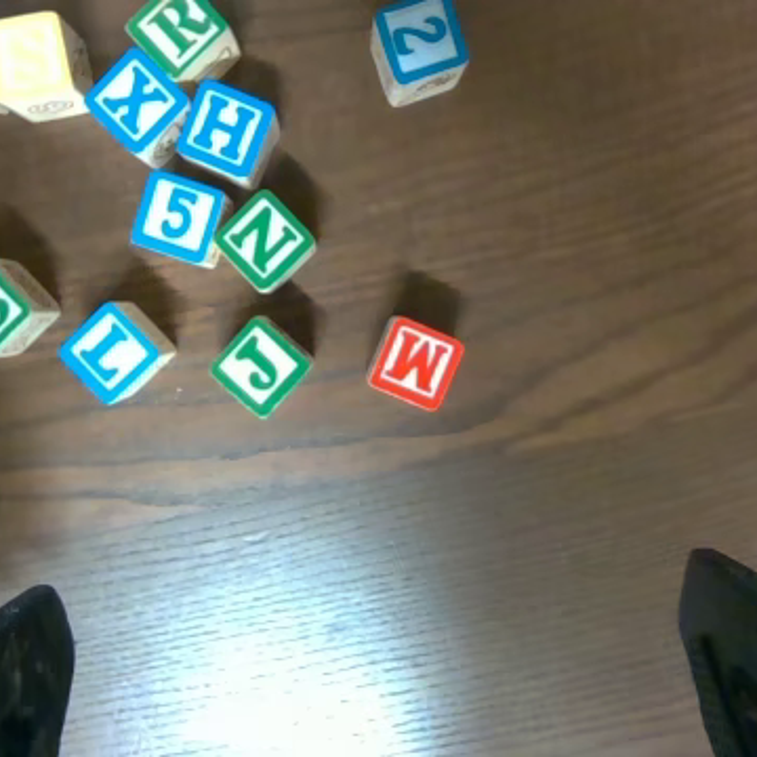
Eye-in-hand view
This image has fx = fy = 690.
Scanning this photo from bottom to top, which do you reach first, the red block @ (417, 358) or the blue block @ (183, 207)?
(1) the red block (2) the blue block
1
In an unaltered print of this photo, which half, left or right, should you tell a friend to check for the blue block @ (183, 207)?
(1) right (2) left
2
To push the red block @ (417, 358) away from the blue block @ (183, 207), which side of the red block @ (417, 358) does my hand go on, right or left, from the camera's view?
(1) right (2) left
2
